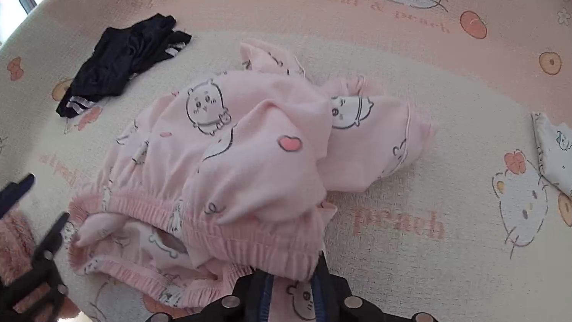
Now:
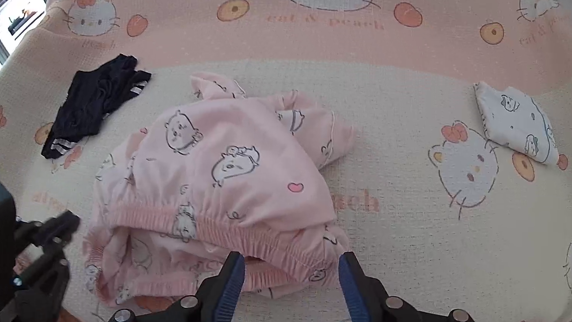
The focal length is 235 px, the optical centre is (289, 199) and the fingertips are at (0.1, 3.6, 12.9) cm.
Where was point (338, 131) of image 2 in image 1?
[415, 129]
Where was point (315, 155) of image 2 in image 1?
[383, 156]
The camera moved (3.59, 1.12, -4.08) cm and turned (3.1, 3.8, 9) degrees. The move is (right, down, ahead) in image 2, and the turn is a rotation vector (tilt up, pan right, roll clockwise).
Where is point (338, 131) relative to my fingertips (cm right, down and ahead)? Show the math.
Same point in image 1: (415, 129)
Lens distortion: too large to triangulate
Depth ≈ 21.2 cm
Right of the camera ≈ 4.7 cm
Down from the camera ≈ -6.4 cm
Offset = (right, down, depth) - fingertips = (4.7, -6.4, 21.2) - (0.1, 3.6, 12.9) = (4.6, -10.0, 8.3) cm
Would closing now pinch that exact spot? no
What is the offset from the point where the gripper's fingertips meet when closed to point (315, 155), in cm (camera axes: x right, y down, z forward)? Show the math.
Same point in image 1: (383, 156)
Lens distortion: too large to triangulate
Depth ≈ 20.4 cm
Right of the camera = (x - centre x) · depth / focal length = (315 - 289) · 20.4 / 235 = 2.3 cm
Down from the camera = (y - centre y) · depth / focal length = (155 - 199) · 20.4 / 235 = -3.8 cm
Offset = (right, down, depth) - fingertips = (2.3, -3.8, 20.4) - (0.1, 3.6, 12.9) = (2.2, -7.4, 7.5) cm
Would closing now pinch that exact spot? no
